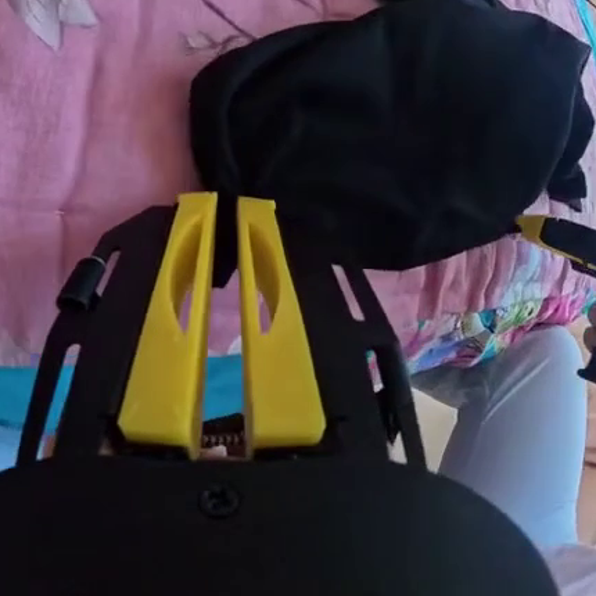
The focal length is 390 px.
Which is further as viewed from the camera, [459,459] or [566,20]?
[566,20]

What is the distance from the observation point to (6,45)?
0.110m

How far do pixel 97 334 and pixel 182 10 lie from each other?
17.3 centimetres

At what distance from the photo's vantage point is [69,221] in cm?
14.5

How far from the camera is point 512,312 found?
442 mm

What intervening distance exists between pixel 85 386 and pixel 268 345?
1.44 inches

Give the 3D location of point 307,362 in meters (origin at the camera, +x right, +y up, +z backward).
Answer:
(0.002, -0.013, -0.079)

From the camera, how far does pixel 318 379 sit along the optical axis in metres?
0.077

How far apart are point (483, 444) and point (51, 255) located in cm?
52.9

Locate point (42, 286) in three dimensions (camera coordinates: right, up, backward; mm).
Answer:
(-108, 0, -145)

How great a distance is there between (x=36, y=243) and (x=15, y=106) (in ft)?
0.198

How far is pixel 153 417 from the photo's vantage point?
66 millimetres

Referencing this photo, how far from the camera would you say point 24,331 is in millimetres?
147

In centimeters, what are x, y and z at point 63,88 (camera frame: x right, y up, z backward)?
(-10.1, 8.7, -13.0)

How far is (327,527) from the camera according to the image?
54mm

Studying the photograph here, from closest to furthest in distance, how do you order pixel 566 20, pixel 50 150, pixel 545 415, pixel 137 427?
pixel 137 427, pixel 50 150, pixel 545 415, pixel 566 20

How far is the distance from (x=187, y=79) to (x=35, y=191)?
0.092 metres

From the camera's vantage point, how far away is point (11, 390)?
157 mm

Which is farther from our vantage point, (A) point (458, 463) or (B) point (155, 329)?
(A) point (458, 463)

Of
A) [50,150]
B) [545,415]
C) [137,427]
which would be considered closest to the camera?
[137,427]

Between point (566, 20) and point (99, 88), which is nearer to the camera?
point (99, 88)

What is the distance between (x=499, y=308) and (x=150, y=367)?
0.411 meters

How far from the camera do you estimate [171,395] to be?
70mm
